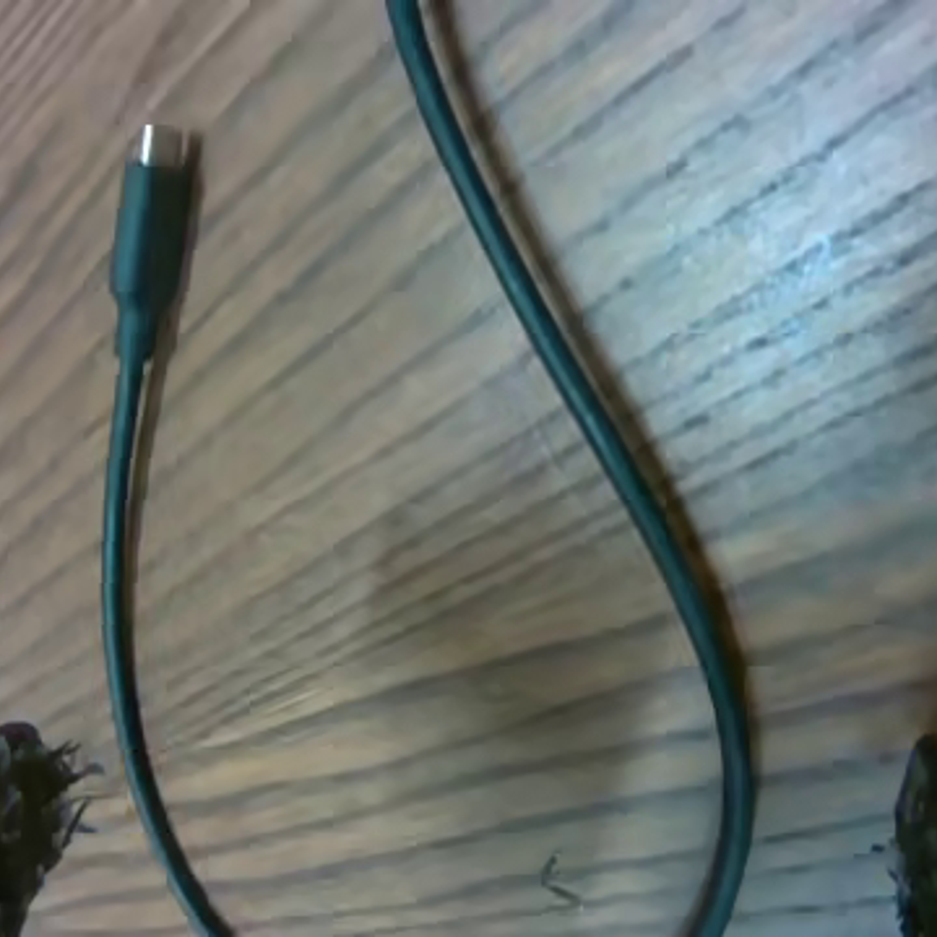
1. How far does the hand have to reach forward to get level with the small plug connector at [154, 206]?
7.7 centimeters
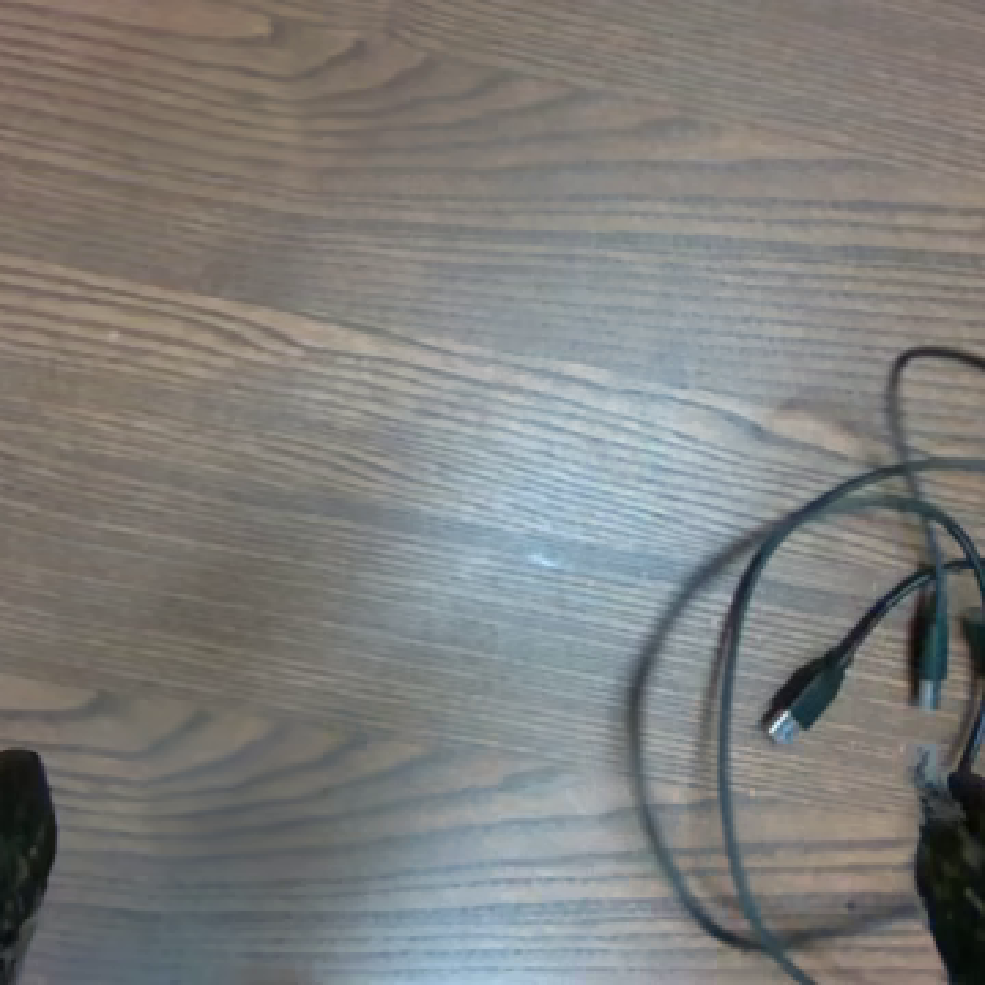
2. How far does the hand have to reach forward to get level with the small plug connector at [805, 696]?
22.6 centimeters
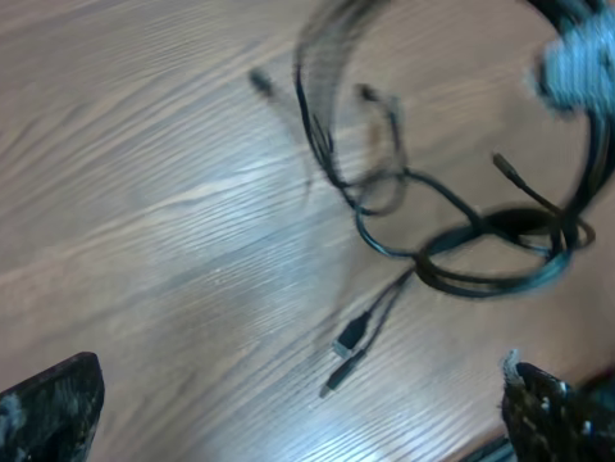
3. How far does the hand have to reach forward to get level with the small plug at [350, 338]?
26.3 centimeters
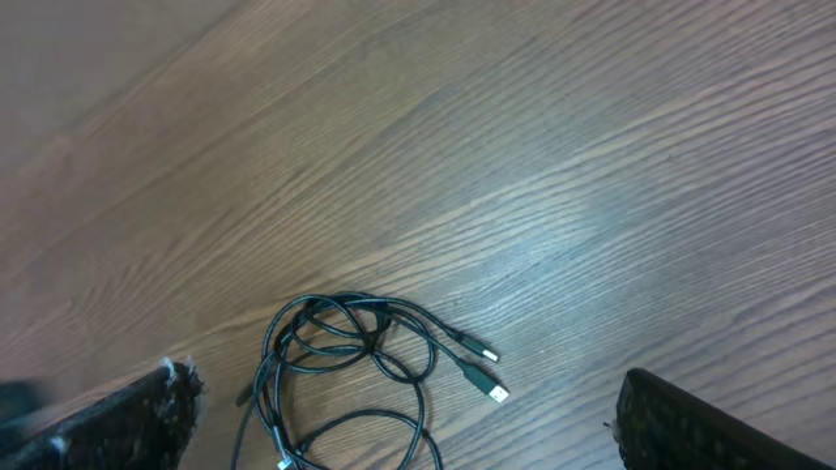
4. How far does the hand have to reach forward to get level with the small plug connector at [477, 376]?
19.9 centimeters
